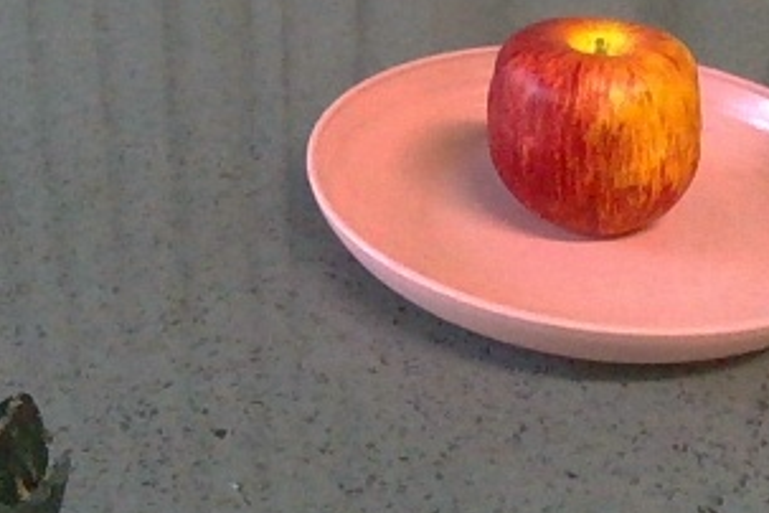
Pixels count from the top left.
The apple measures 6.7 centimetres across.
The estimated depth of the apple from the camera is 30.4 centimetres.
